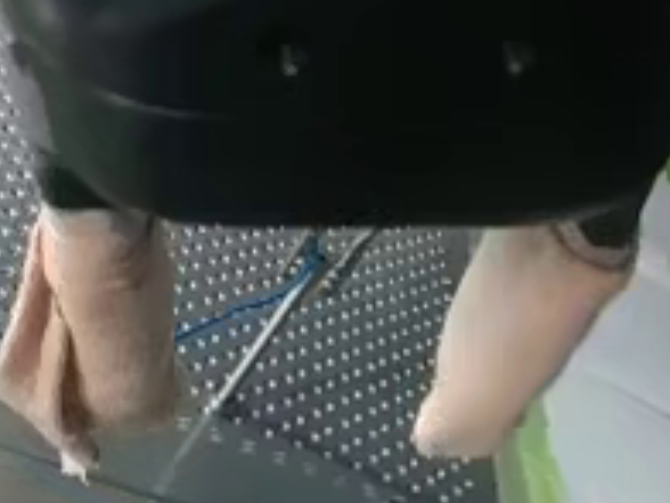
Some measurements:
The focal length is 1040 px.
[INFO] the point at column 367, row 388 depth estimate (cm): 66.8
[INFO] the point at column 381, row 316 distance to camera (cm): 73.1
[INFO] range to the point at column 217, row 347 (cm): 62.3
